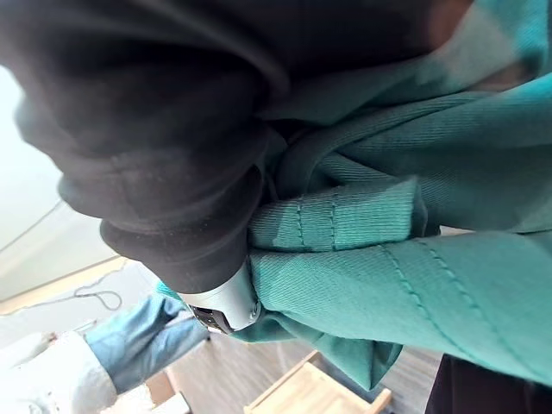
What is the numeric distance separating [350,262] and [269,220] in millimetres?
24

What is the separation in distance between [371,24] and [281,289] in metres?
0.068

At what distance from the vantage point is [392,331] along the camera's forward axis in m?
0.061

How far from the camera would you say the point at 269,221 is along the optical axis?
73 mm

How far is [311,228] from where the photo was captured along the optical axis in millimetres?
68

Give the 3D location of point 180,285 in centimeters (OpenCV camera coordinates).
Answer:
(-2.3, 1.8, 6.8)

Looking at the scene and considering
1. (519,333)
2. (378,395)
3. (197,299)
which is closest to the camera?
(519,333)

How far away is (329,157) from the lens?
79mm

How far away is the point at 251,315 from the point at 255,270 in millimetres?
15

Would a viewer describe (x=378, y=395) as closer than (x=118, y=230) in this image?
No

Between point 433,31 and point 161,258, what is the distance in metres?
0.085

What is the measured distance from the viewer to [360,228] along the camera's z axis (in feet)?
0.210

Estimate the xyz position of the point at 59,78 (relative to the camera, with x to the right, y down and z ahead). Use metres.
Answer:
(-0.035, -0.023, 0.042)

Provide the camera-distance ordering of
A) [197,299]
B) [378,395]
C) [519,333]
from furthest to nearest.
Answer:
[378,395], [197,299], [519,333]

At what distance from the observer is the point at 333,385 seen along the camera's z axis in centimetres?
94.0

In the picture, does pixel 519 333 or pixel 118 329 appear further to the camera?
pixel 118 329

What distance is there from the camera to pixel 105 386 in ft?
3.278

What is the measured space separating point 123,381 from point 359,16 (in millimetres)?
1347

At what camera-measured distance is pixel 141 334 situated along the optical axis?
1065 mm

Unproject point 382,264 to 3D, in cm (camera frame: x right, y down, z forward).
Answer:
(2.6, 1.1, 6.1)

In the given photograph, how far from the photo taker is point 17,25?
1.38 inches
